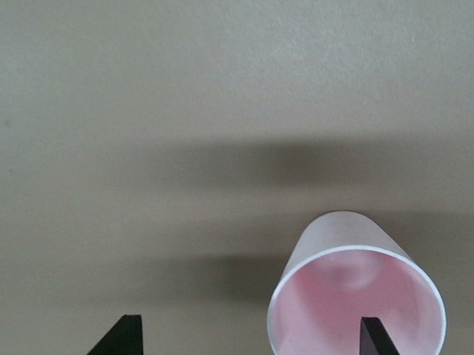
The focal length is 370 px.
Relative to the hand, does the pink cup fall on the left or right? right
how much further forward from the gripper tips to the pink cup
Measure in cm. 7.5 cm
